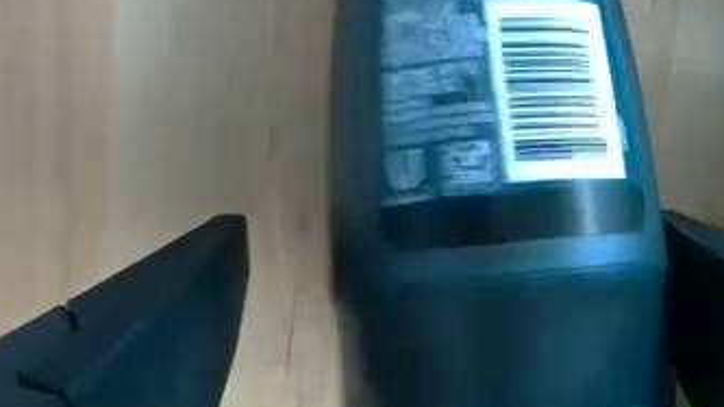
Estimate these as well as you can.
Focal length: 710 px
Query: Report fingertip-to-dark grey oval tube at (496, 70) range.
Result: ~1.6 in.
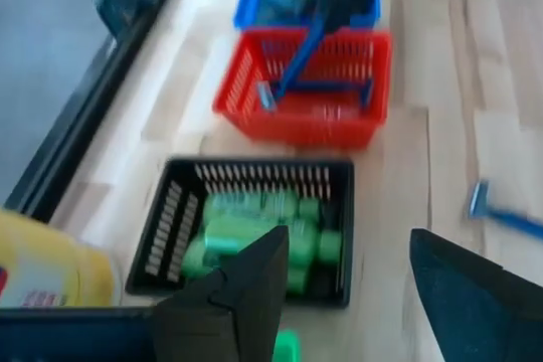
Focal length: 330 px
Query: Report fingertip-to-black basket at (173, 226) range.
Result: ~8.2 in.
